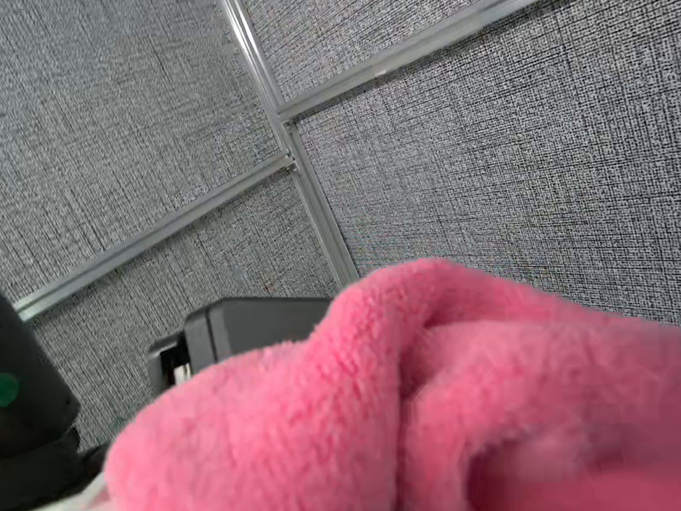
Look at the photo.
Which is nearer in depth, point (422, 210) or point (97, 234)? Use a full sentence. Looking at point (422, 210) and point (97, 234), what sits nearer the lens is point (97, 234).
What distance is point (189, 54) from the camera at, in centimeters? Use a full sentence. The depth of point (189, 54) is 72.1 cm.
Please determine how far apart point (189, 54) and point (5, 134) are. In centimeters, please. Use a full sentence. Between point (189, 54) and point (5, 134), the distance is 32.7 cm.
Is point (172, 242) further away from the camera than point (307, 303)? yes
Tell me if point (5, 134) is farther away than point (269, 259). no
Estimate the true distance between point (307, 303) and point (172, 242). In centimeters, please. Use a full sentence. The 3D distance between point (307, 303) and point (172, 242) comes to 67.4 cm.
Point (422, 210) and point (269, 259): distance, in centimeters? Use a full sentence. The direct distance between point (422, 210) and point (269, 259) works out to 32.4 cm.
